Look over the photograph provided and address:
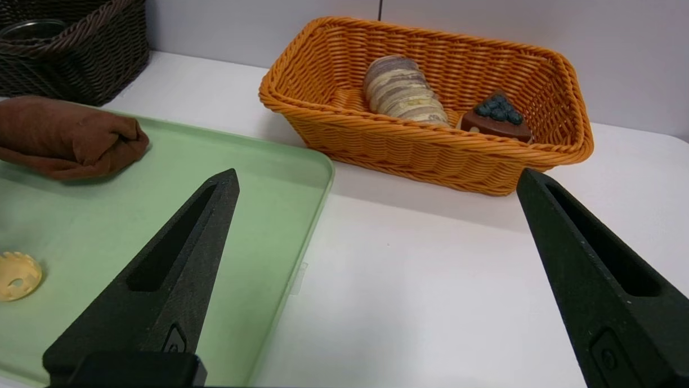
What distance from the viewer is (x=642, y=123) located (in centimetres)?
45.7

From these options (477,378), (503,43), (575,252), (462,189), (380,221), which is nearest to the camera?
(575,252)

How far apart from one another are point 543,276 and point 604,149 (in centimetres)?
22.4

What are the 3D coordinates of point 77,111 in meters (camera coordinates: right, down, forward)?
(-0.256, -0.079, 0.347)

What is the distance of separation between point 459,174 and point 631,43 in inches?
10.07

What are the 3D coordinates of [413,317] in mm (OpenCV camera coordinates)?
(54, 97, 285)

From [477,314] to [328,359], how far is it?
12.3 cm

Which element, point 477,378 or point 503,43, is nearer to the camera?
point 477,378

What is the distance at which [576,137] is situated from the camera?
0.305m

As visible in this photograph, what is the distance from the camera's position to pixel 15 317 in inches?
10.72

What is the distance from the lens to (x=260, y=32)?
19.64 inches

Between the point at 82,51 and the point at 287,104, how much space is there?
0.825ft

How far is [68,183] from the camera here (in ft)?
1.199

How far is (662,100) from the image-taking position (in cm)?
43.3

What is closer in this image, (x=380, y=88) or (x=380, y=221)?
(x=380, y=221)

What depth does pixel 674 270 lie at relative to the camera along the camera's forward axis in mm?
323

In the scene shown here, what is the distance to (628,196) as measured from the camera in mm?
384
